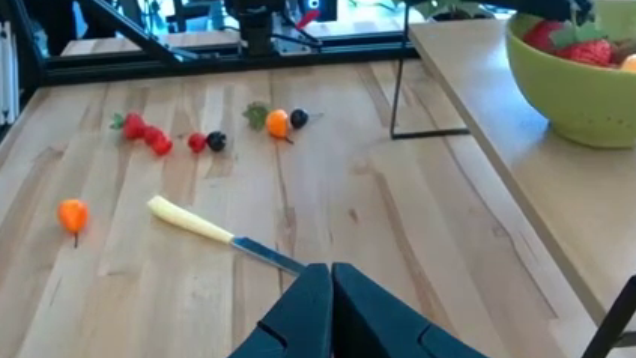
Is the spot at pixel (107, 318) at a shallower depth than the spot at pixel (299, 137)?
Yes
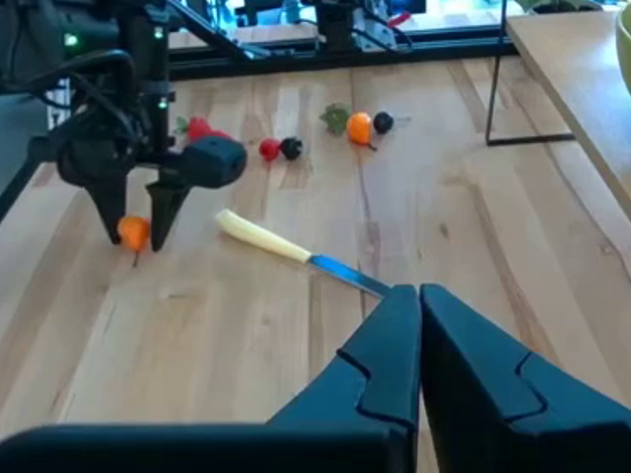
Is the spot at pixel (611, 64) at a shallower depth than the spot at pixel (498, 47)?
Yes
